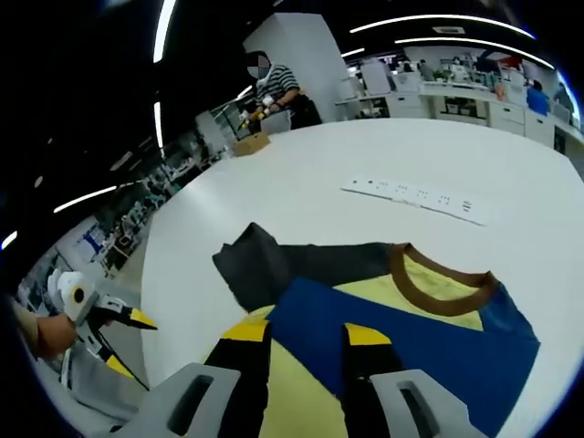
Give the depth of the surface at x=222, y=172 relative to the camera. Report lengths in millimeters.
Roughly 1050 millimeters.
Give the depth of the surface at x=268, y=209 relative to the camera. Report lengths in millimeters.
Roughly 451 millimeters.
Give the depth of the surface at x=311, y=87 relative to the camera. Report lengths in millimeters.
Roughly 2085 millimeters.
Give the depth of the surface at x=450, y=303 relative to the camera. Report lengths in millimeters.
Roughly 146 millimeters.
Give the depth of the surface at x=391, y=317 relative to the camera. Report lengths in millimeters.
Roughly 168 millimeters.
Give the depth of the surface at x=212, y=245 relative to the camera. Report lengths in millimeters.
Roughly 438 millimeters.
